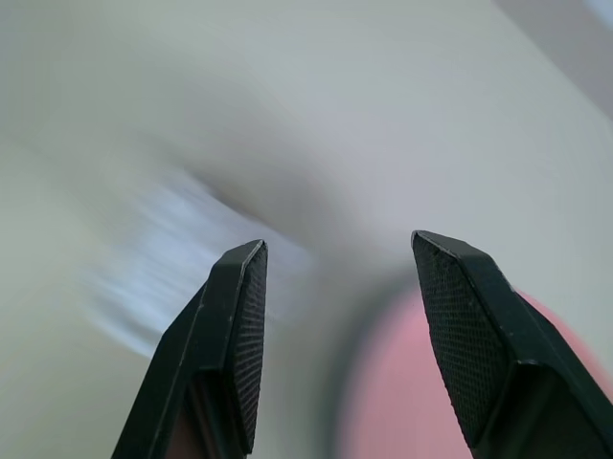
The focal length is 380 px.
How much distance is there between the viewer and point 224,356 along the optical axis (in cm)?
6.1

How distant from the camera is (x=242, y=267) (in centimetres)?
7.7

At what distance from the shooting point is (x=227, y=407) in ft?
0.207

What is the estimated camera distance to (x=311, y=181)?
22.6cm

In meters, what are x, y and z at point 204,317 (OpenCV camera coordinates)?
(-0.017, 0.016, 0.067)

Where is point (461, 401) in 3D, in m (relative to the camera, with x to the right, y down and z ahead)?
(0.031, 0.034, 0.074)

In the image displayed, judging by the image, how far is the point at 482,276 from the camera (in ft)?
0.231

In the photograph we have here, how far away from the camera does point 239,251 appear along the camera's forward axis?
8.7 centimetres

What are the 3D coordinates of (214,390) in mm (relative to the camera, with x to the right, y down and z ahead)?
(-14, 26, 61)

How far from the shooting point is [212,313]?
67 mm

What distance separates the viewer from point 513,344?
0.193 feet

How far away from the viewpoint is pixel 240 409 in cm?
6.6

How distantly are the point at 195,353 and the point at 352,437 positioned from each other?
0.402 ft
